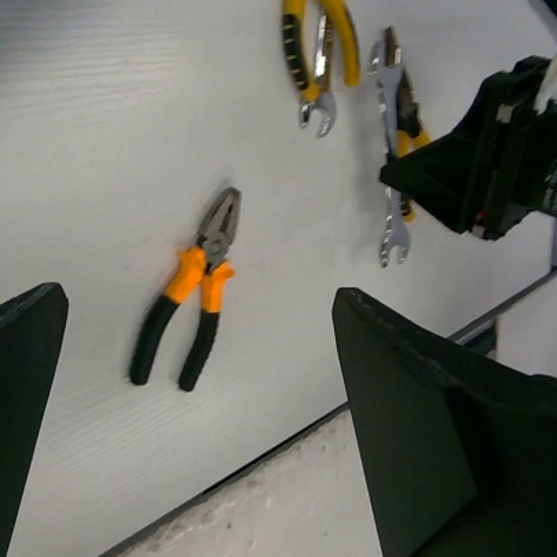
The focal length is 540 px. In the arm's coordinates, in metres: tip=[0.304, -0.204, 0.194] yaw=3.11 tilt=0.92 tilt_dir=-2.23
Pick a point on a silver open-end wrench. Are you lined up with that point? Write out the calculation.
Silver open-end wrench: pixel (322, 103)
Where the gripper would land if it went straight down: (11, 219)
Gap right in the picture ≈ 0.225 m
Gap up in the picture ≈ 0.068 m
Picture right, in the arm's axes = (cos(yaw), sin(yaw)) = (cos(3.11), sin(3.11)) = (-1.000, 0.032)
Picture up, in the arm's axes = (-sin(yaw), cos(yaw)) = (-0.032, -1.000)
Move = gap right · picture right + gap up · picture up = 0.225 · (-1.000, 0.032) + 0.068 · (-0.032, -1.000) = (-0.227, -0.061) m
Target = tip + move = (0.304, -0.204) + (-0.227, -0.061) = (0.077, -0.265) m
Length of the move = √((-0.227)² + (-0.061)²) = 0.235 m
Lined up (within 0.02 m)? 0.235 ≥ 0.02, so no
